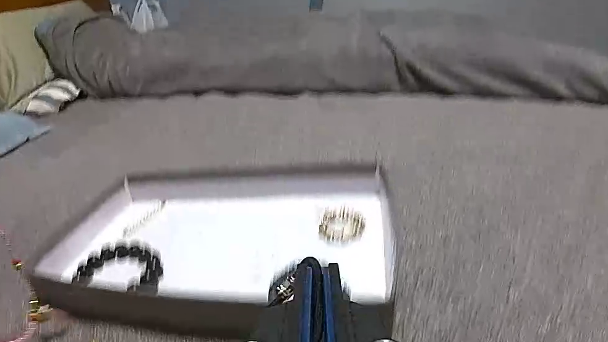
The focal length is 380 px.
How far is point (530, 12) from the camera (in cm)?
192.2
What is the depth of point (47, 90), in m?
0.940
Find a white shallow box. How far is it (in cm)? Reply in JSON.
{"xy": [223, 232], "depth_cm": 34.3}
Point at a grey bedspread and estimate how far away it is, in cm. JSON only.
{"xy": [587, 249], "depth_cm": 25.4}
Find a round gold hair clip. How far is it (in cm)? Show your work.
Location: (343, 224)
Edges: (319, 225), (365, 225)
Size in the image = 365 - 319 = 46 px
Actual size ≈ 4.0 cm
Distance from the camera = focal length × actual size / size in the image = 380 × 4.0 / 46 = 33.0 cm
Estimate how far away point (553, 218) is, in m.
0.303
